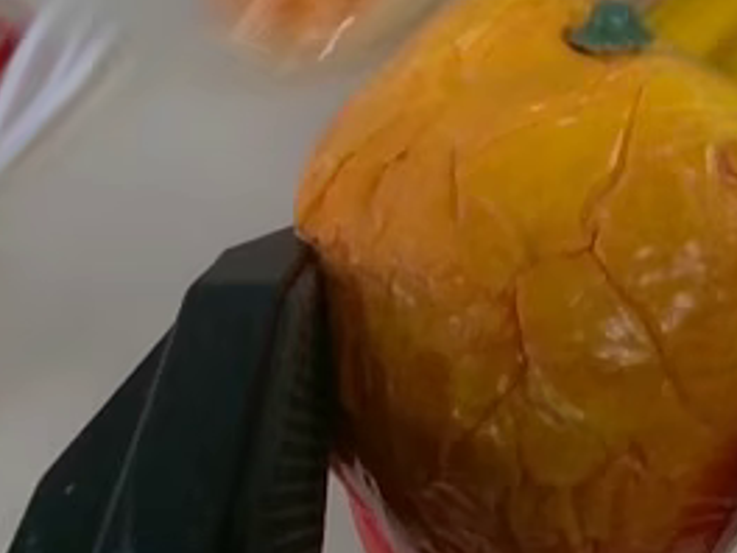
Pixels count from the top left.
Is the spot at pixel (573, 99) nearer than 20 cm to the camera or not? yes
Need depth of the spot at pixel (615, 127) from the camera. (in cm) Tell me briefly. Relative to the camera, the spot at pixel (615, 127) sits at a depth of 8 cm.
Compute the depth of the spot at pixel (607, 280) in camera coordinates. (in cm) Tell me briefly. The distance from the camera to the spot at pixel (607, 280) is 8 cm.
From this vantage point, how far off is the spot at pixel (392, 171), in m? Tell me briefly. Relative to the camera, the spot at pixel (392, 171) sits at a depth of 0.08 m.
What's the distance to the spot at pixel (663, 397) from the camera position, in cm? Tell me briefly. The spot at pixel (663, 397) is at a depth of 8 cm.
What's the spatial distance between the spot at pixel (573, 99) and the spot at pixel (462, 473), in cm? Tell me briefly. The distance from the spot at pixel (573, 99) to the spot at pixel (462, 473) is 3 cm.
